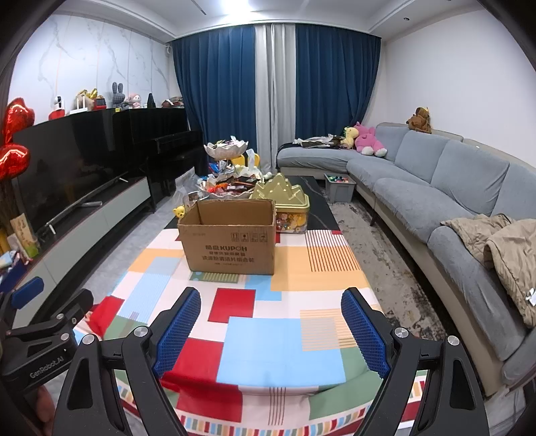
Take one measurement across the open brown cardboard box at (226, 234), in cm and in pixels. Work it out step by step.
Physical size: about 20.8 cm
Edge pixels: (225, 273), (227, 199)
Apparent size = sqrt((227 - 225)^2 + (273 - 199)^2) = 74 px
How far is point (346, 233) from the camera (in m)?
1.440
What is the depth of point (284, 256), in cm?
59.9
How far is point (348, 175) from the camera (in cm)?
203.2
